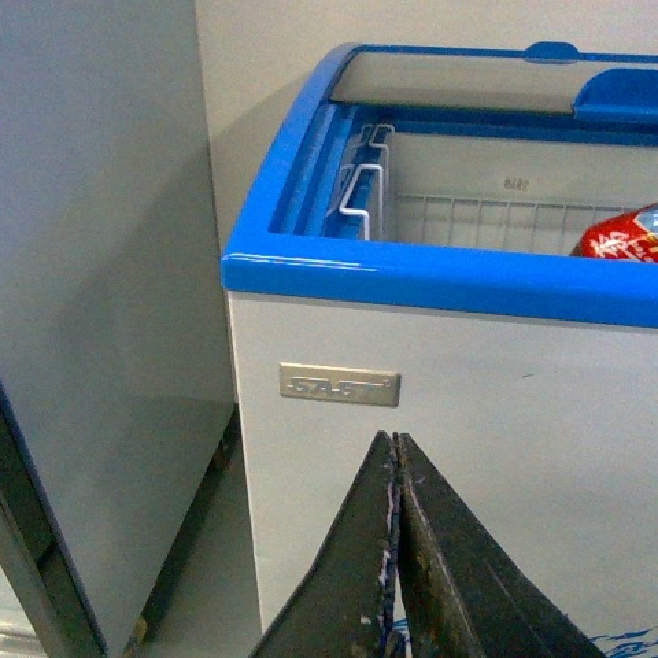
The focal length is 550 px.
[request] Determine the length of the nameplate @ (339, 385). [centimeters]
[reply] 6.8 centimeters
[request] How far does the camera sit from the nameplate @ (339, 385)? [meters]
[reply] 0.311 meters
